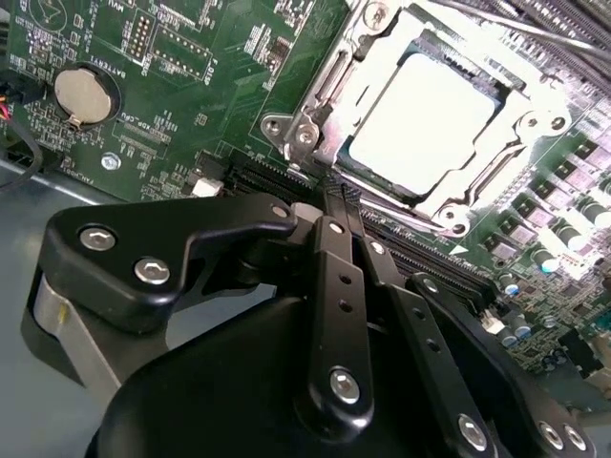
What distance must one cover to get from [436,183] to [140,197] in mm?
126

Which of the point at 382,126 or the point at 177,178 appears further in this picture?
the point at 177,178

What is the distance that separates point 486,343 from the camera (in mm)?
99

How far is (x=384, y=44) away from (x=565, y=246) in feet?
0.410

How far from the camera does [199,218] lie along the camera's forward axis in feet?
0.302

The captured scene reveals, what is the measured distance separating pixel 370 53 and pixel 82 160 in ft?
0.402

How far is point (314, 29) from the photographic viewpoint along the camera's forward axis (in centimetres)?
12.9

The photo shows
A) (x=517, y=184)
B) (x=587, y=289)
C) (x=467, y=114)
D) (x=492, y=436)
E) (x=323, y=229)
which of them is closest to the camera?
(x=492, y=436)

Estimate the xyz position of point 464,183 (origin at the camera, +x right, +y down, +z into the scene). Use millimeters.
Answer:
(65, -17, 152)

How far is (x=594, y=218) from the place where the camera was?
15.7cm

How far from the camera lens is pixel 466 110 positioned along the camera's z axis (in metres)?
0.134

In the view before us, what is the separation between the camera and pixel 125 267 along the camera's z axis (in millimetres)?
70

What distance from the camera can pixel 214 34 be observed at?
130 mm

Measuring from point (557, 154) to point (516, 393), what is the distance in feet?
0.356

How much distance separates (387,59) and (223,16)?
2.24 inches

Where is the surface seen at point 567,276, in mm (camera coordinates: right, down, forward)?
(130, 24, 184)

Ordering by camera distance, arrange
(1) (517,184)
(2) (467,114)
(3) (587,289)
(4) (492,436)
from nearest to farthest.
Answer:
(4) (492,436) < (2) (467,114) < (1) (517,184) < (3) (587,289)

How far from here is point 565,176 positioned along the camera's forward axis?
5.88 inches

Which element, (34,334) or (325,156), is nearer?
(34,334)

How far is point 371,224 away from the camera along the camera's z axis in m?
0.170

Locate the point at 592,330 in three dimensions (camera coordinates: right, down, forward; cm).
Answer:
(15.6, 5.6, 20.3)

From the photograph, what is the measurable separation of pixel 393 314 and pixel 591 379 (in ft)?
0.545

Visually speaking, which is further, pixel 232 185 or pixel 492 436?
pixel 232 185
